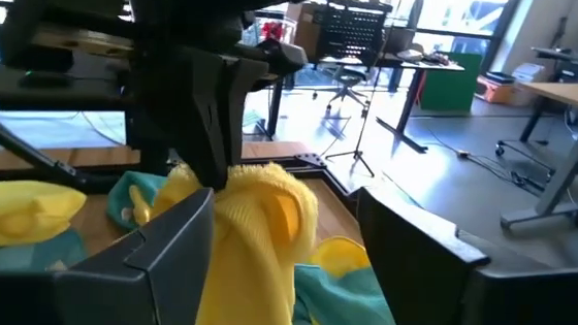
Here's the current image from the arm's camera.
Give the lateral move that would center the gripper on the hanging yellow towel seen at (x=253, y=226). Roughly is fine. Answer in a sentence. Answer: Seen from the wrist camera, the hanging yellow towel seen at (x=253, y=226) is offset from the fingertips by 14 millimeters left.
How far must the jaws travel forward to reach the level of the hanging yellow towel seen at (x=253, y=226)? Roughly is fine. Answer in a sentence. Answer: Along the tool axis, the hanging yellow towel seen at (x=253, y=226) sits beyond the tool tip by 49 millimeters.
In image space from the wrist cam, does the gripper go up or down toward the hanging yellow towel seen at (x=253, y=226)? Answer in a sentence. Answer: In the camera picture, the jaws need to travel toward the hanging yellow towel seen at (x=253, y=226) by going down.
